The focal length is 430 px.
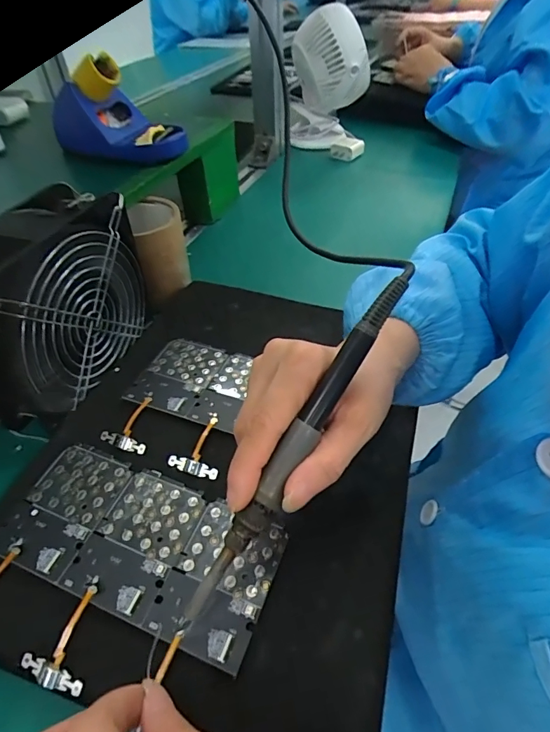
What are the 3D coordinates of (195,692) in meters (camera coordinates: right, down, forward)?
(-0.038, 0.157, 0.207)

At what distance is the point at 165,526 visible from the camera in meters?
0.261

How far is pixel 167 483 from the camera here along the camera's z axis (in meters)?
0.281

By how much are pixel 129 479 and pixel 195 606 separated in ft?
0.319

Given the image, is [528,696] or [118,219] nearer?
[528,696]

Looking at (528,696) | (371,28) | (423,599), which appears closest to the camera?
(528,696)

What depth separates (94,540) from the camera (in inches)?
10.10

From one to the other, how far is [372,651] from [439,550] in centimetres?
8.8

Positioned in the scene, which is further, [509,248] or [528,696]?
[509,248]

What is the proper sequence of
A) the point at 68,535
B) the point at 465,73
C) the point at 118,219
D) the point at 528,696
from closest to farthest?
the point at 528,696
the point at 68,535
the point at 118,219
the point at 465,73

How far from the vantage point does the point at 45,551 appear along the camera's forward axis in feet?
0.825

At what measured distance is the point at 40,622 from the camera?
229mm

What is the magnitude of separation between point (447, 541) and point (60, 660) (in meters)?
0.232

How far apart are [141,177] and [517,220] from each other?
15.00 inches

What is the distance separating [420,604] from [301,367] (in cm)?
21.3

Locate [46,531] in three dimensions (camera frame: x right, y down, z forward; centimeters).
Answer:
(-13.8, 10.0, 26.0)

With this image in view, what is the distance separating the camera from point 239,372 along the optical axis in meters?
0.352

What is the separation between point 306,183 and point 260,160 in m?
0.110

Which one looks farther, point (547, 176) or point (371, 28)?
point (371, 28)

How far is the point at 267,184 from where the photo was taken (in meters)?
0.691

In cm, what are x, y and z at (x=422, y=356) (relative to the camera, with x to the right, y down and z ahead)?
(10.3, -0.7, 30.3)

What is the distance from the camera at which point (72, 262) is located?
0.967ft

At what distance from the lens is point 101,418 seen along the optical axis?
1.045ft
